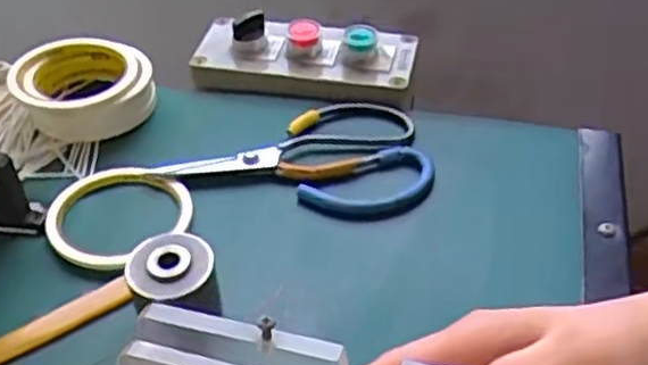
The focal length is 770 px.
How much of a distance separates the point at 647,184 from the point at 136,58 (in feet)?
3.391

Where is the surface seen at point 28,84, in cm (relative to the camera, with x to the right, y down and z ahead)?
(-21.4, -7.1, 55.4)

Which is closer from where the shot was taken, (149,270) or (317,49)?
(149,270)

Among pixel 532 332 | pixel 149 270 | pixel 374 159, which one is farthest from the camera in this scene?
pixel 374 159

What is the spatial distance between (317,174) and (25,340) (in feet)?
0.702

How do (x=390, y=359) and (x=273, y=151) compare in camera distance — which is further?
(x=273, y=151)

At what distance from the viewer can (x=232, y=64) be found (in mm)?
616

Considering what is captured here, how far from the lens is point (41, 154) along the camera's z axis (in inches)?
22.37

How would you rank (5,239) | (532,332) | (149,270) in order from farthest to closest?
(5,239) → (149,270) → (532,332)

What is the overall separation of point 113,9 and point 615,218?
0.779m

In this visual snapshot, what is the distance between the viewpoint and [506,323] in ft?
0.976

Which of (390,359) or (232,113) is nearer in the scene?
(390,359)

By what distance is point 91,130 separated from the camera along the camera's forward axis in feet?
1.826

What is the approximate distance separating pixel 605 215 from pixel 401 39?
0.221 metres

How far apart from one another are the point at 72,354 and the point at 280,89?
0.894 feet

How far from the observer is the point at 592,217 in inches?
19.85

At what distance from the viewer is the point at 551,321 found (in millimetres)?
292

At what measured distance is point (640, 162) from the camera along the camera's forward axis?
1.301m

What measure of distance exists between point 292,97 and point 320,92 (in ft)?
0.072

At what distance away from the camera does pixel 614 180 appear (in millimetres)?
536

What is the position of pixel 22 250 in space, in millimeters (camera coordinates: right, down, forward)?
(-194, 44, 490)

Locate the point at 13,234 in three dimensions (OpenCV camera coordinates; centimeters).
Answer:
(-20.3, 3.4, 49.8)

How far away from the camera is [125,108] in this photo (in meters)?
0.550
